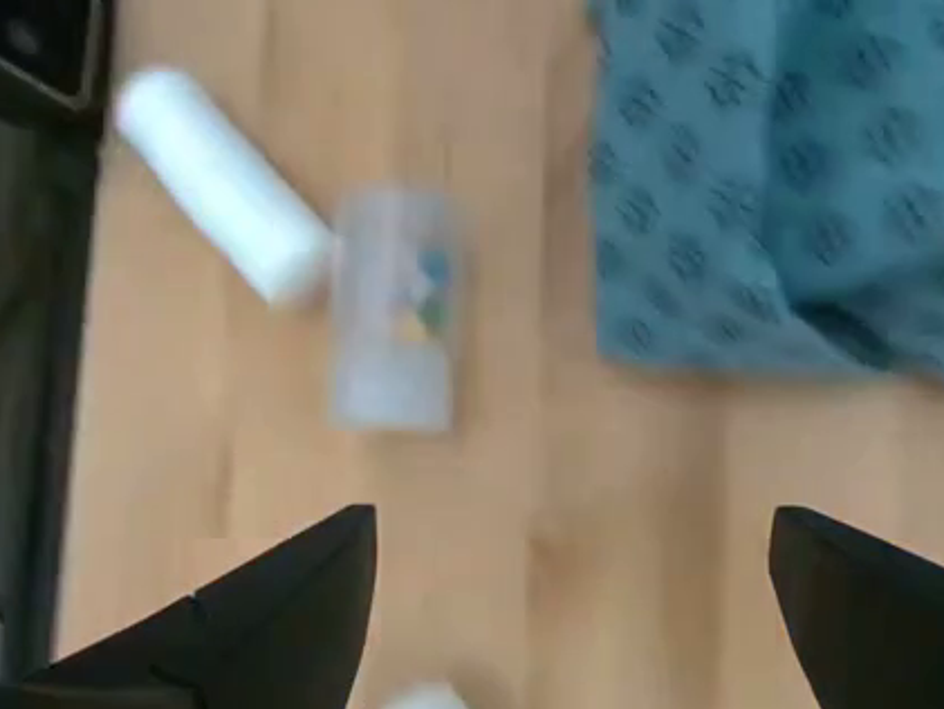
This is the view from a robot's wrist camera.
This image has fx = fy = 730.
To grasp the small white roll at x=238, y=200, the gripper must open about 2.7 cm.
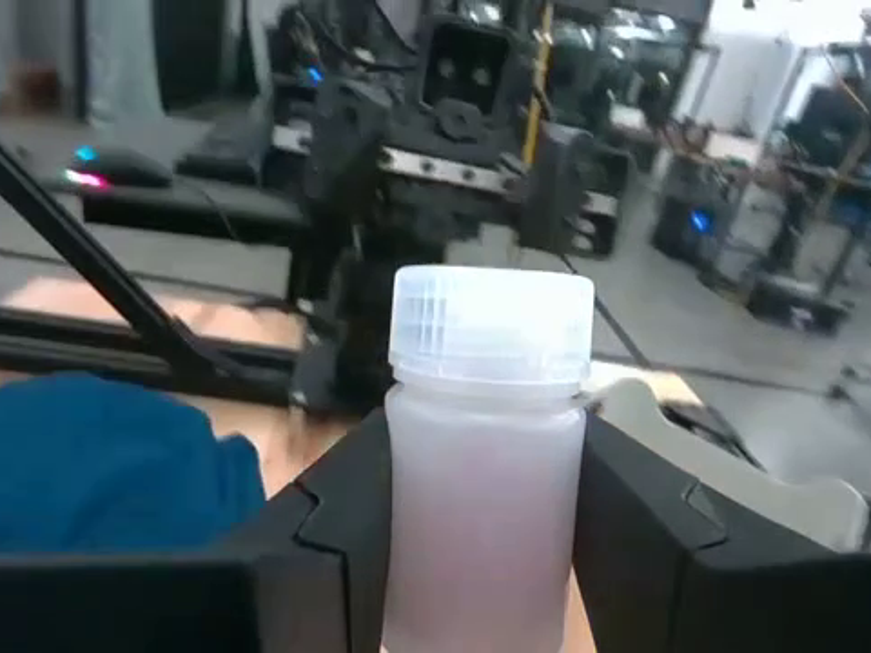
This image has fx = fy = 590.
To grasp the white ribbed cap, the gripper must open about 1.7 cm.
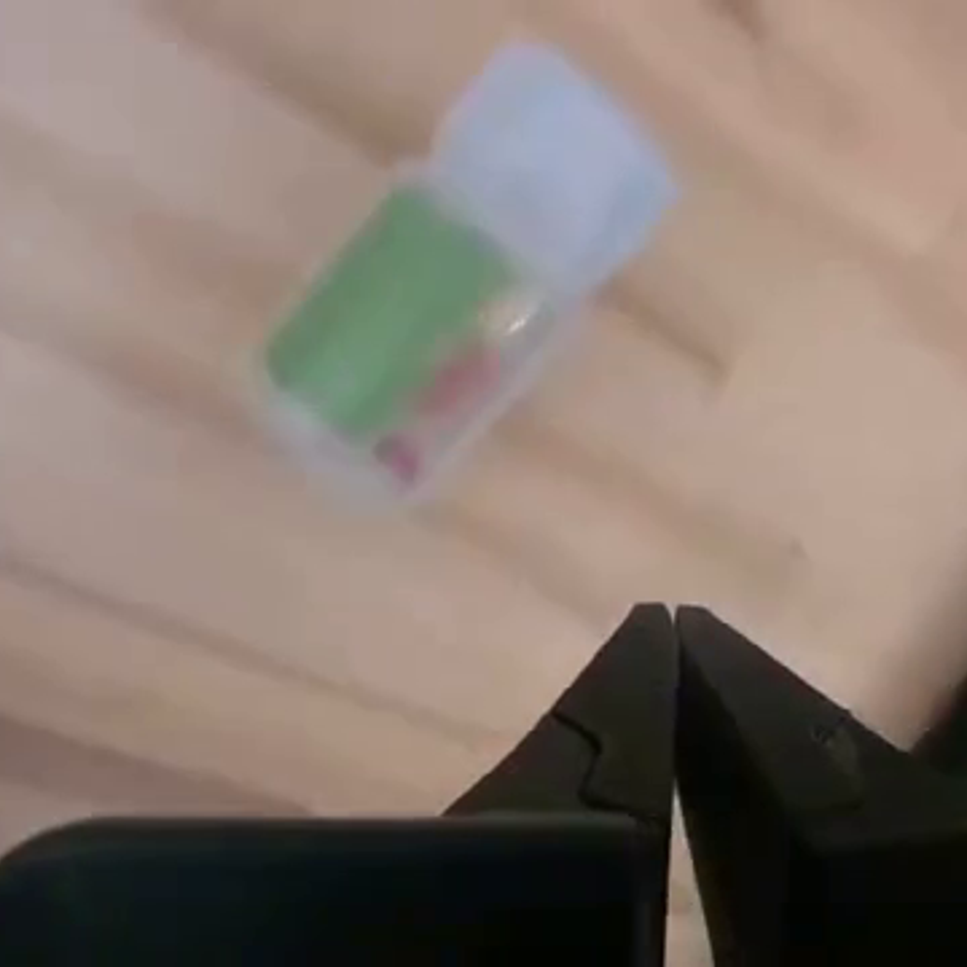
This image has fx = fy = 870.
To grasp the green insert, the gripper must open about 2.3 cm.
